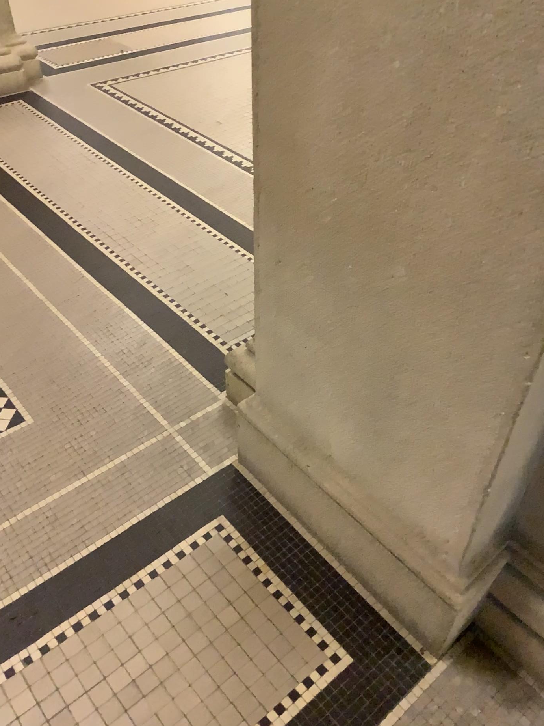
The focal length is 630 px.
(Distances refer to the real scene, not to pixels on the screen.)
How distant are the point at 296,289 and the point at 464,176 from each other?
48 cm

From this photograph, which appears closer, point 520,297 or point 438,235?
point 520,297

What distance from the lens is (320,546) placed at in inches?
61.5

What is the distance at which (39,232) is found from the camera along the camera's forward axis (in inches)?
107

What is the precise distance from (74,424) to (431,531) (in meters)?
1.11

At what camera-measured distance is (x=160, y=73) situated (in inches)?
170

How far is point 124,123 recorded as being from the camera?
366 centimetres

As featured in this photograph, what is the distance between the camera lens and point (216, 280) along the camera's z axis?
245 centimetres

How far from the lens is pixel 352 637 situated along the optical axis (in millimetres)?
1414

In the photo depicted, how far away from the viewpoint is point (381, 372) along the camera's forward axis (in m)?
1.16

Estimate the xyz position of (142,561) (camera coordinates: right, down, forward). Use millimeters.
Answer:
(-317, 485, 1546)

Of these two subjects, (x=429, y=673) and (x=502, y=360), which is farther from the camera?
(x=429, y=673)

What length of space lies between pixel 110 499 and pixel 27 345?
2.47ft

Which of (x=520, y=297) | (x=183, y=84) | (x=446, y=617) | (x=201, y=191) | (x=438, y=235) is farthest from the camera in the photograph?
(x=183, y=84)

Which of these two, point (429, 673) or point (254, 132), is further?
point (429, 673)

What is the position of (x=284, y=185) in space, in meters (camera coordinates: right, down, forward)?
(0.02, -0.32, 1.14)

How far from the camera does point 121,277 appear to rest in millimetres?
2469

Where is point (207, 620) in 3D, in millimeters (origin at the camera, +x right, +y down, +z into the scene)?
(-147, 585, 1441)

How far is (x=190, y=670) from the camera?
1.36 meters

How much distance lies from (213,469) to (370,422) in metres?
0.65

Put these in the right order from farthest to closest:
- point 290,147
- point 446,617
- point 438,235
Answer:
1. point 446,617
2. point 290,147
3. point 438,235

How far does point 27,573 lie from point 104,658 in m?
0.30

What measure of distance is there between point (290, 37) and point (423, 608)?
1.14 metres
